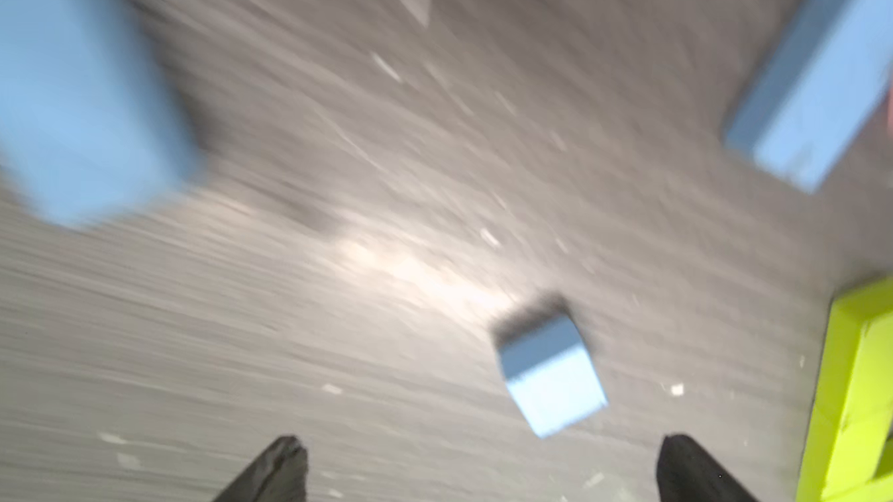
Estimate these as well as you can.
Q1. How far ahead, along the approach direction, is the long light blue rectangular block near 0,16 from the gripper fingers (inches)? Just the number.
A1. 0.9

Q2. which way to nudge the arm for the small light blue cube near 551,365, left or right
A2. right

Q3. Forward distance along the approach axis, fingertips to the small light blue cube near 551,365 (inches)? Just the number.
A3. 1.8

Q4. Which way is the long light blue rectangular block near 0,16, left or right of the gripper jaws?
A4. left

